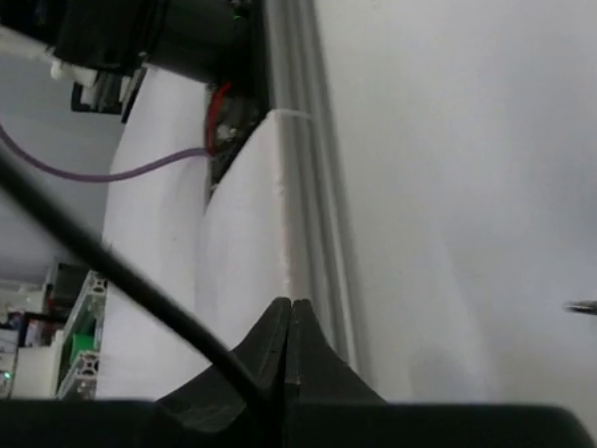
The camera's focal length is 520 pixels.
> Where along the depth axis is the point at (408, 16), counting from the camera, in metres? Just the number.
0.223
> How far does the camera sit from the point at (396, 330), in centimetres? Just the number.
18.6
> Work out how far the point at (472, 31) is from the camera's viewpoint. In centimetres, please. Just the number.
18.4
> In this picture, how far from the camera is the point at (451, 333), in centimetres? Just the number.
16.2
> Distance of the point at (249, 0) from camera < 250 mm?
No.
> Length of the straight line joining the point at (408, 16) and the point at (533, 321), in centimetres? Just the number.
14.3
